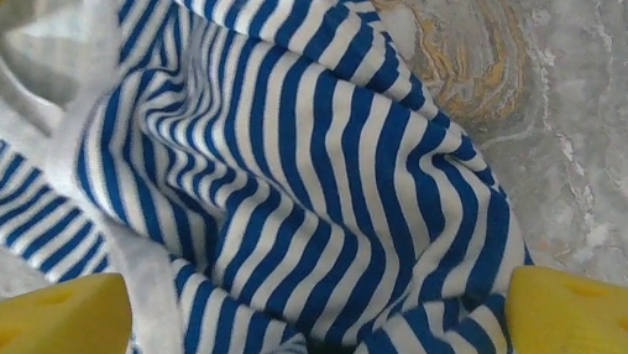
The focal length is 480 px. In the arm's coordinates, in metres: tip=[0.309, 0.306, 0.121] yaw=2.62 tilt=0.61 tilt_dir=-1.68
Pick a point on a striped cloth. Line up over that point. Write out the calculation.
Striped cloth: at (260, 146)
Where the gripper would land: (352, 260)
Gap right in the image ≈ -0.026 m
Gap up in the image ≈ 0.030 m
Image right, in the arm's axes = (cos(yaw), sin(yaw)) = (cos(2.62), sin(2.62)) = (-0.867, 0.498)
Image up, in the arm's axes = (-sin(yaw), cos(yaw)) = (-0.498, -0.867)
Move = gap right × image right + gap up × image up = -0.026 × (-0.867, 0.498) + 0.030 × (-0.498, -0.867) = (0.008, -0.039) m
New position = tip + move = (0.309, 0.306) + (0.008, -0.039) = (0.317, 0.267) m
Distance to move = √(0.008² + (-0.039)²) = 0.040 m
Lined up before the move (within 0.02 m)? 0.040 ≥ 0.02, so no
